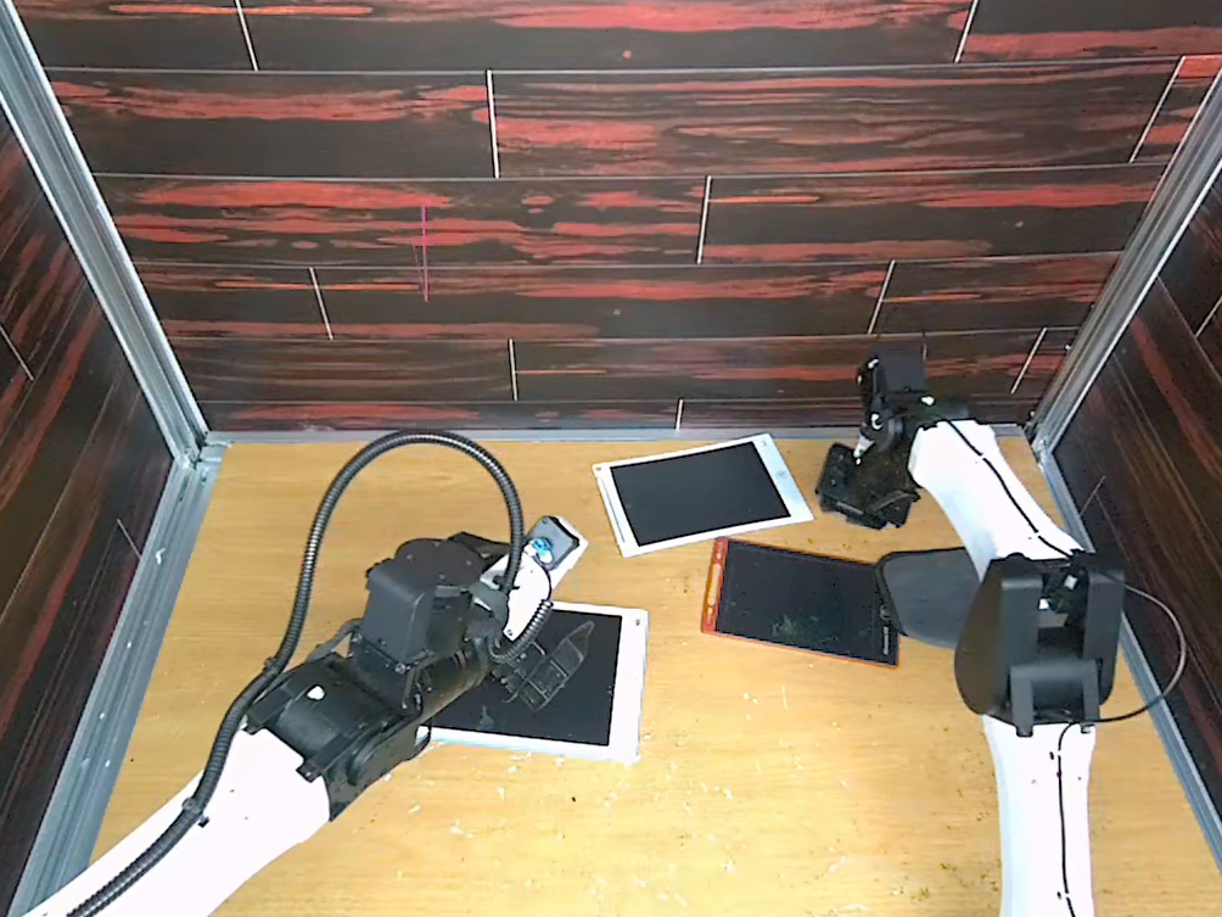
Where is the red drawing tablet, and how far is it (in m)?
(763, 596), 1.073 m
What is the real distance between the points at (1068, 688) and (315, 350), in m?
0.913
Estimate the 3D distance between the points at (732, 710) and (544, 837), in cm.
24.2
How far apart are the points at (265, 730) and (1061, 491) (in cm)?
111.7
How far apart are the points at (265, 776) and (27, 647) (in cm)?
56.4
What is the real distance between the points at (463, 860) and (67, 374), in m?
0.672
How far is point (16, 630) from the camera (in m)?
0.891
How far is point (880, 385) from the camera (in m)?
0.891
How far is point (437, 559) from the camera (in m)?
0.574
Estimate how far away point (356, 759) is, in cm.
52.7
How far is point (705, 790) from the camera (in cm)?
91.1
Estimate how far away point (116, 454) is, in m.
1.081
